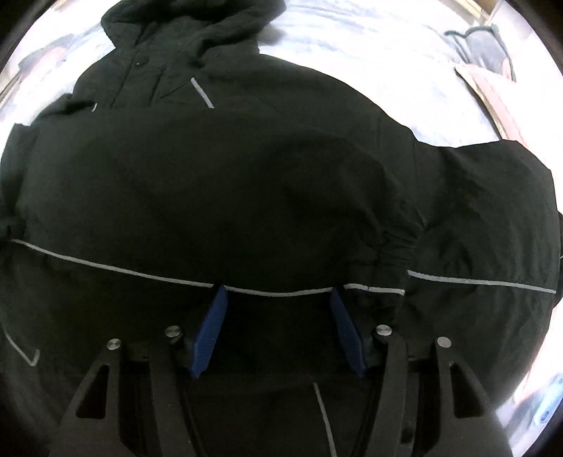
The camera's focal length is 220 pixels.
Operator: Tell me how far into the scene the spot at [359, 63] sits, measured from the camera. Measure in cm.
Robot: It's about 22.8 centimeters away.
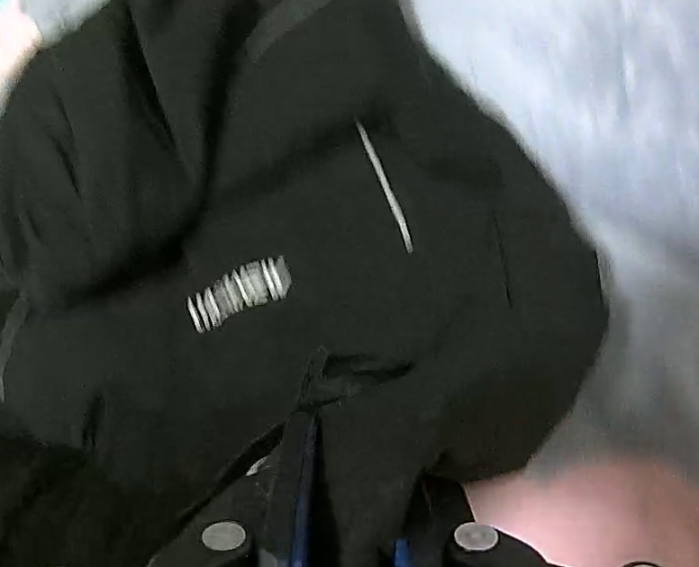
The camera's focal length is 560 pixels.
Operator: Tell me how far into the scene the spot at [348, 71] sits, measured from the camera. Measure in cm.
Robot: It's about 30.3 centimeters away.
